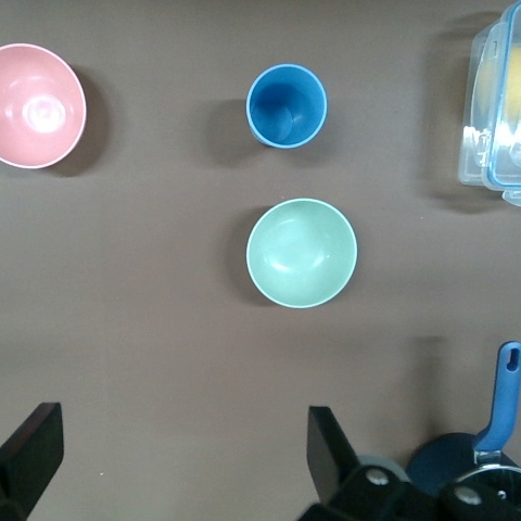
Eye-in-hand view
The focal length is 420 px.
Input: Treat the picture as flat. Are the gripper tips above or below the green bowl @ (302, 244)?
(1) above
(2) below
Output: 2
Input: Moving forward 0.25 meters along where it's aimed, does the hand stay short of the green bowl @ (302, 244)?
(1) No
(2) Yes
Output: 2
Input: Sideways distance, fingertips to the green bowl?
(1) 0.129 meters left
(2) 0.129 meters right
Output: 2
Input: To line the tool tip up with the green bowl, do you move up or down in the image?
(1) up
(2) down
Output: 1
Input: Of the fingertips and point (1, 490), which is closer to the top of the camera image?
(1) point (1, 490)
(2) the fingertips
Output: 2
